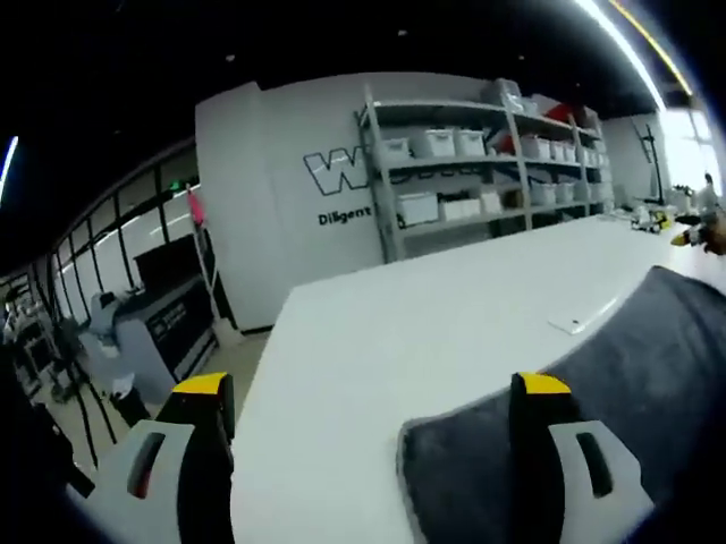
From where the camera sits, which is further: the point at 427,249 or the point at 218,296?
the point at 427,249

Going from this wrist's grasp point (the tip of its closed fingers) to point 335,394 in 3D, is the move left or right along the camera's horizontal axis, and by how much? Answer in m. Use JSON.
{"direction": "left", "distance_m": 0.035}

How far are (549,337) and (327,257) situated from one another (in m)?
2.249

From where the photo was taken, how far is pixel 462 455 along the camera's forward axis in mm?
145

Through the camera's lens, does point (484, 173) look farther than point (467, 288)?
Yes

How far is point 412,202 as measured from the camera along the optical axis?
205.9 centimetres

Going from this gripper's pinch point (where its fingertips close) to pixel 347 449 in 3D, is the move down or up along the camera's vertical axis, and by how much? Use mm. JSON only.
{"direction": "down", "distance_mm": 116}

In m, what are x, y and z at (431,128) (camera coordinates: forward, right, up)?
(2.241, 0.710, 1.565)

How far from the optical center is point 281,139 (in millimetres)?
2047

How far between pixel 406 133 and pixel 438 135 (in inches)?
26.03

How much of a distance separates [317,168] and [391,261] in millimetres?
1201

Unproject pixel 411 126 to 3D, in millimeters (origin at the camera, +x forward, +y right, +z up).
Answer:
(2217, 476, 1554)

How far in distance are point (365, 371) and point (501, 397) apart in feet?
0.571

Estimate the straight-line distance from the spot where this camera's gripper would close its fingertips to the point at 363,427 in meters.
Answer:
0.132

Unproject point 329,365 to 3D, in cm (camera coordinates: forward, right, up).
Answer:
(32.4, -5.3, -13.5)

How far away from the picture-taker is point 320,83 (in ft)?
6.535

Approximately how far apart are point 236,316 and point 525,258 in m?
2.461

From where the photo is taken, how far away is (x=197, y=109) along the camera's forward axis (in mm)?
1619

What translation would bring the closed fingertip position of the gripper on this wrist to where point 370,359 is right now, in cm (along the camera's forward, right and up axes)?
(19.6, 0.7, -7.3)

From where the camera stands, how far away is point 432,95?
222.6 centimetres

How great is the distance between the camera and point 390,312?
0.455 m

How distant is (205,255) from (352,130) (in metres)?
1.891

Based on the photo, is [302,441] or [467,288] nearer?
[302,441]

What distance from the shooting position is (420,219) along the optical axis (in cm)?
214.0

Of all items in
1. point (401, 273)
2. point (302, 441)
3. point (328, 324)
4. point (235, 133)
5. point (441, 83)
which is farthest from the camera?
point (441, 83)

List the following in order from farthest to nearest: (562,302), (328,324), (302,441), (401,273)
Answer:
1. (401,273)
2. (328,324)
3. (562,302)
4. (302,441)

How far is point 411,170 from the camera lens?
236.2 centimetres
